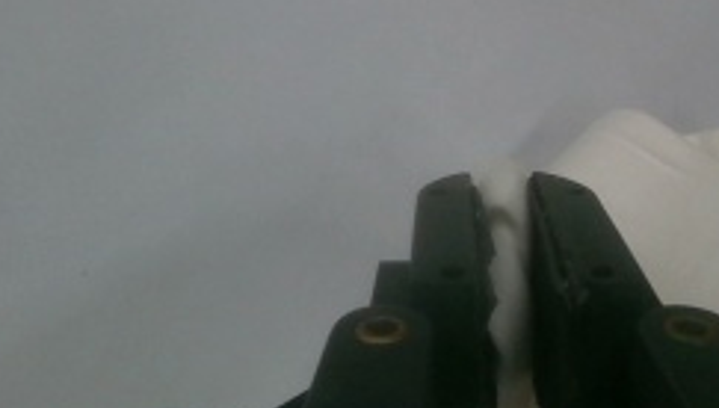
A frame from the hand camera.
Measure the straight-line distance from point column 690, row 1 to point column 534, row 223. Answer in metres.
0.165
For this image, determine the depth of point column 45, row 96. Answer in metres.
0.148
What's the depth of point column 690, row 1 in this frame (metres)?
0.211
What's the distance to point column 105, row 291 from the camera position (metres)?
0.133
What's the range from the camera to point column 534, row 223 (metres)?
0.094
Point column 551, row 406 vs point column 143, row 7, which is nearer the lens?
point column 551, row 406
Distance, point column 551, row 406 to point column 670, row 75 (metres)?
0.146
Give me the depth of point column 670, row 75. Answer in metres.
0.191
